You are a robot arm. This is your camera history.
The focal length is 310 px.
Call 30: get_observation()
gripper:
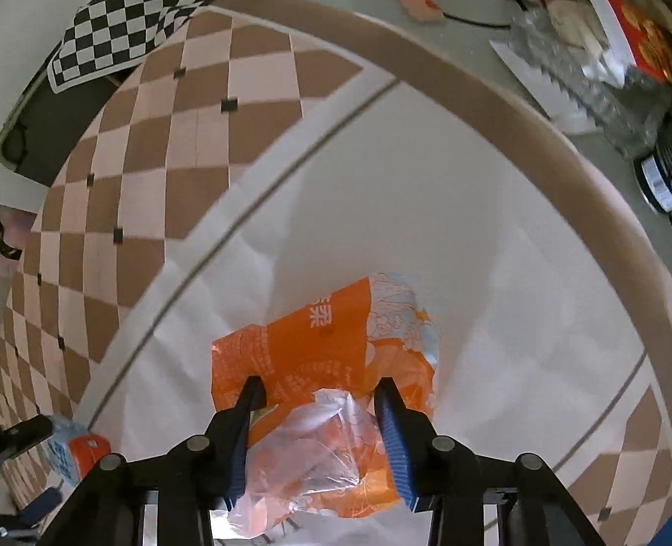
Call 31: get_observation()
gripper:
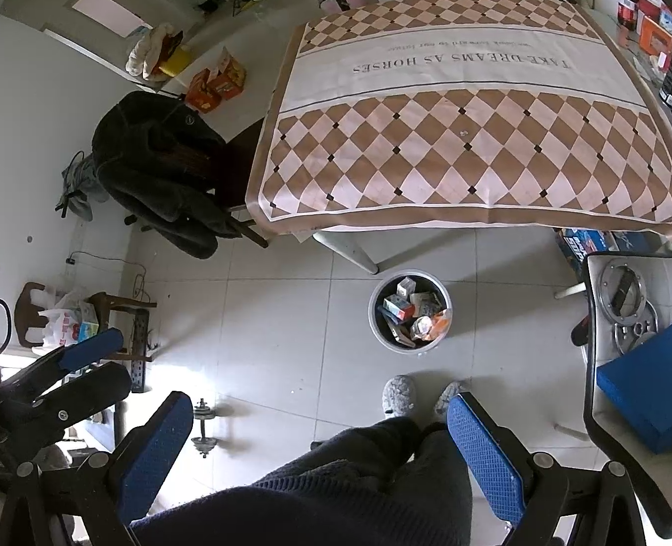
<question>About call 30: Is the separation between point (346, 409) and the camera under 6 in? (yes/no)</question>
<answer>Yes</answer>
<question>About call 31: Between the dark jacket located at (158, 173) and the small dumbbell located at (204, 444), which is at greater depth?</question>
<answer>small dumbbell</answer>
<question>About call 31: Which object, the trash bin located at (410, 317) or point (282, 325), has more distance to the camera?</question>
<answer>point (282, 325)</answer>
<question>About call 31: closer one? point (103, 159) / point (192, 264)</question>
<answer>point (103, 159)</answer>
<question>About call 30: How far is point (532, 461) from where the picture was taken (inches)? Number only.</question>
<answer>2.3</answer>
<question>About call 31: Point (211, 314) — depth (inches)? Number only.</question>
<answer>60.2</answer>
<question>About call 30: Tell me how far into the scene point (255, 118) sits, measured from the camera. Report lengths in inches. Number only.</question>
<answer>6.7</answer>
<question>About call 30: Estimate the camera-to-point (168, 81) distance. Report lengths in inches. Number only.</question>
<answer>7.6</answer>
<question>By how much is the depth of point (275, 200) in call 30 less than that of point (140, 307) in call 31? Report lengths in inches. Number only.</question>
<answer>63.5</answer>
